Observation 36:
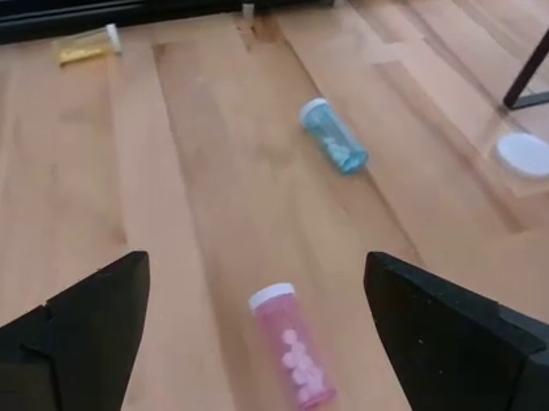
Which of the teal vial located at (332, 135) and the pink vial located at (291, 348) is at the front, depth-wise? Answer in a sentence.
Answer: It's the pink vial.
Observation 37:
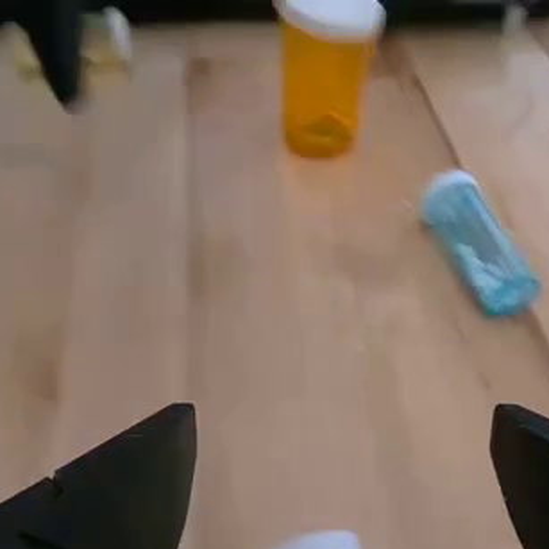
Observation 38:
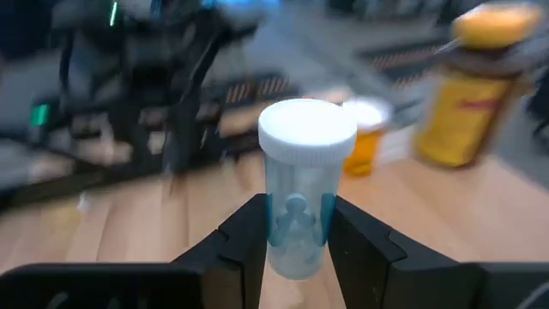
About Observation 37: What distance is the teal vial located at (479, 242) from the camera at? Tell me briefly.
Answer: Close to 23.9cm.
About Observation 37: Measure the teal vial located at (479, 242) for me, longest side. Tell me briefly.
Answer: around 6.7cm
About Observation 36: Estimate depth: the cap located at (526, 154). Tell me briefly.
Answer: About 32.4cm.
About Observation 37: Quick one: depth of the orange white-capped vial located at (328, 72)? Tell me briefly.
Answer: Looks like 26.1cm.
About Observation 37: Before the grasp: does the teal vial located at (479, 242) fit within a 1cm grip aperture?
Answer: No
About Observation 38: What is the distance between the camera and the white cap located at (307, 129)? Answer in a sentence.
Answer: It's about 7.9cm away.
